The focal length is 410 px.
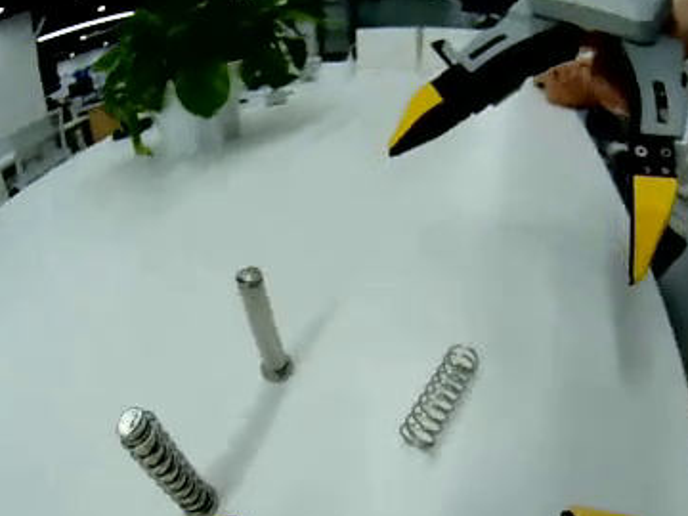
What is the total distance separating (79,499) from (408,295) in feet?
0.716

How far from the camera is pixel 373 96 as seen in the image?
0.817 meters

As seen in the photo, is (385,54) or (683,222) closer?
(683,222)

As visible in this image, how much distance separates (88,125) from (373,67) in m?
3.249

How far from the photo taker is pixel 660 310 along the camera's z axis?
8.00 inches

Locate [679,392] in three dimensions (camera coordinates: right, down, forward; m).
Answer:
(0.174, 0.063, 0.150)

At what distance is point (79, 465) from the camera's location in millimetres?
159

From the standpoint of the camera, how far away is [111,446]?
168mm

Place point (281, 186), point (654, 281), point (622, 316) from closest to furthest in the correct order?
1. point (622, 316)
2. point (654, 281)
3. point (281, 186)

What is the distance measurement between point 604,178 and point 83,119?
3945 millimetres

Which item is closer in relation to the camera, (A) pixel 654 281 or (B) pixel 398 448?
(B) pixel 398 448

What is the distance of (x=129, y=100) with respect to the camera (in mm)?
531

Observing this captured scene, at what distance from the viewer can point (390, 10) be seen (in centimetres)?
482.4

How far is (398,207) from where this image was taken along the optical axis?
0.344m

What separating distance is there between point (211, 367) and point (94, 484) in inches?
3.60

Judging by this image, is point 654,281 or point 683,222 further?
point 683,222

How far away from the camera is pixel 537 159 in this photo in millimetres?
439

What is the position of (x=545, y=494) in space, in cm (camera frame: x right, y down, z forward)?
(7.8, 9.0, 12.5)

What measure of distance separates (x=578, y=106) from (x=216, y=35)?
2.271 feet

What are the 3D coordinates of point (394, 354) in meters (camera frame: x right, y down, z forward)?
(0.026, 0.049, 0.201)

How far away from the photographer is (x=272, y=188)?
1.353 ft

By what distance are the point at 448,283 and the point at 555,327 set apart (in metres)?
0.072

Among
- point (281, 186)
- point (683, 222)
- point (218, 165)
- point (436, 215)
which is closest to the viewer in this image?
point (436, 215)
